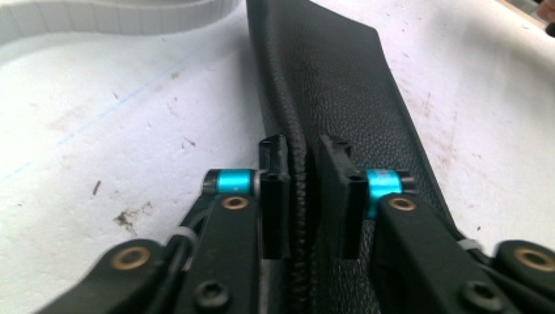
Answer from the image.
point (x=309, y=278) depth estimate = 8.5 cm
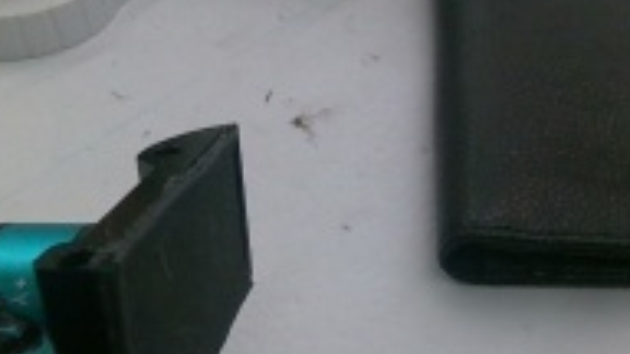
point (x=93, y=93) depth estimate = 23.3 cm
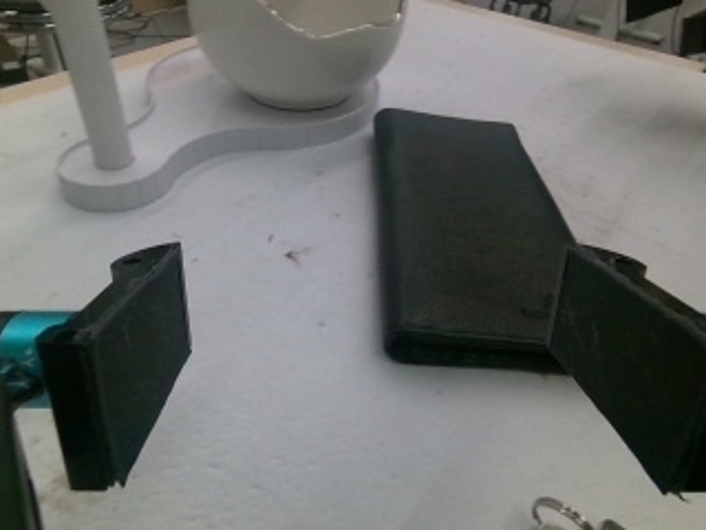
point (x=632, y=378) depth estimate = 8.2 cm
